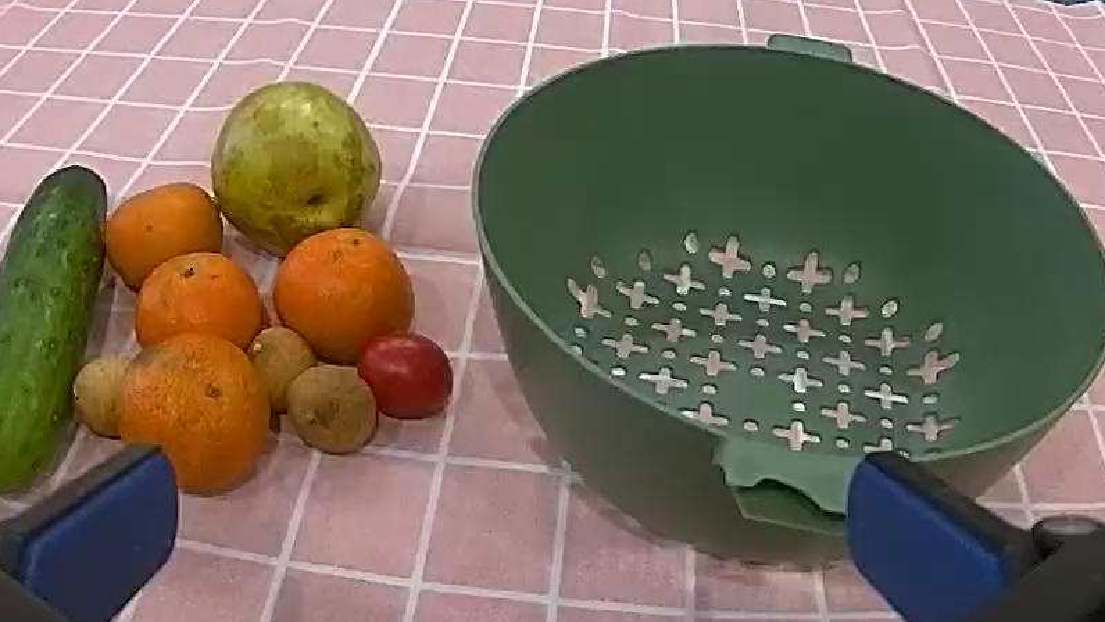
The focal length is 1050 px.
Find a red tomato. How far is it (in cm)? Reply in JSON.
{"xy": [411, 379], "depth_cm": 32.1}
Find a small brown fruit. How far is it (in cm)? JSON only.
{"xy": [335, 411], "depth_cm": 30.5}
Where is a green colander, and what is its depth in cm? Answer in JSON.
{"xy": [758, 267], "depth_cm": 39.6}
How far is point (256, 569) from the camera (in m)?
0.28
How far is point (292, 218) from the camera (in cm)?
35.9
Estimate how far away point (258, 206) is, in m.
0.36
